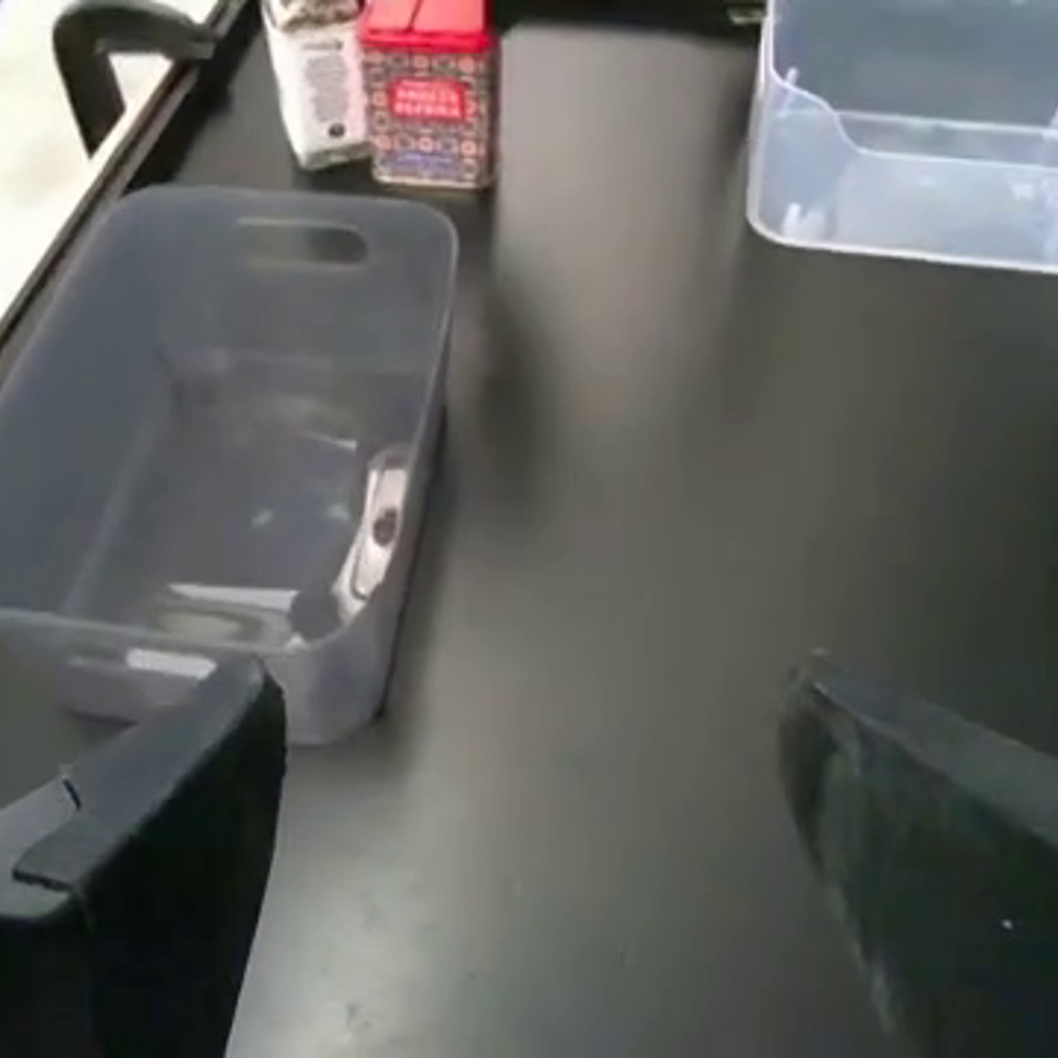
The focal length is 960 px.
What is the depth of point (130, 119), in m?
0.535
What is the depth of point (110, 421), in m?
0.388
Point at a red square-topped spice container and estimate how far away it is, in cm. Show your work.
Pixel: (415, 136)
Edges: (368, 94), (495, 94)
Size in the image = 495 - 368 = 127 px
Physical size: about 6.4 cm
Distance from the camera = focal length * physical size / size in the image = 960 * 6.4 / 127 = 48.4 cm
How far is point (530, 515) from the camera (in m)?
0.386
